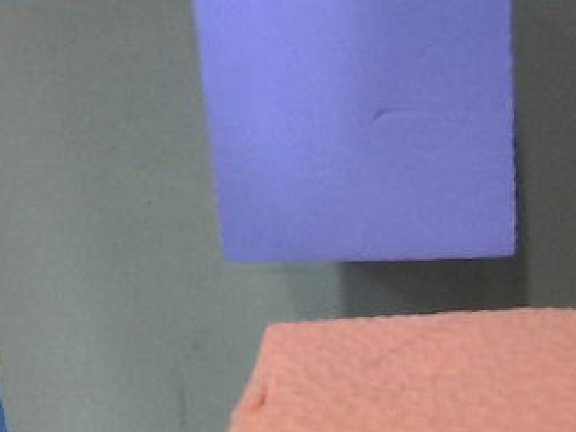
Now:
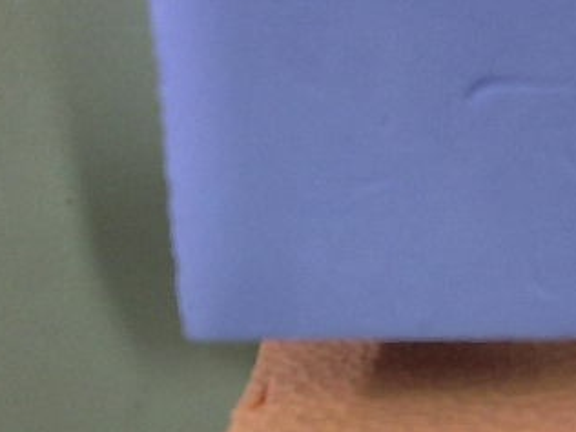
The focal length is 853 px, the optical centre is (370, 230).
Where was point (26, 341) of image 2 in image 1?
[120, 301]
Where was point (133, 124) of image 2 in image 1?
[192, 150]
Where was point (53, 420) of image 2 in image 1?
[139, 357]
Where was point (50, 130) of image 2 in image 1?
[137, 156]
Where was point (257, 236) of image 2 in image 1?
[262, 201]
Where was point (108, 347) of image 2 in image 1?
[176, 304]
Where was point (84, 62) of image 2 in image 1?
[159, 110]
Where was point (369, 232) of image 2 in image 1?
[324, 198]
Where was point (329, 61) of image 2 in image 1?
[297, 103]
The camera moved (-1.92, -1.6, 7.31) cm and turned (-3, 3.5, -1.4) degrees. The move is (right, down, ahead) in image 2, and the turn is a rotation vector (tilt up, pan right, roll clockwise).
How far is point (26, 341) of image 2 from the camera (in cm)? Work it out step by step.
In image 1: (120, 301)
Lens distortion: small
Without the rotation = (120, 301) rotated by (3, -3.5, 1.4) degrees = (62, 250)
Shift in y = 250 - 341 = -91 px
Pixels from centre = 250 - 230 = 20 px
Depth = (focal length * move down - pixels from centre * move ahead) / shift = (853 * (-1.6) - 20 * 7.31) / (-91) = (-1364.8 - 146.2) / (-91) = -1511 / (-91) = 16.6 cm
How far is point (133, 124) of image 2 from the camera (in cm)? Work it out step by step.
In image 1: (192, 150)
Lens distortion: small
Without the rotation = (192, 150) rotated by (3, -3.5, 1.4) degrees = (138, 98)
Shift in y = 98 - 124 = -26 px
Pixels from centre = 98 - 230 = -132 px
Depth = (focal length * move down - pixels from centre * move ahead) / shift = (853 * (-1.6) - (-132) * 7.31) / (-26) = (-1364.8 - (-964.92)) / (-26) = -399.88 / (-26) = 15.4 cm
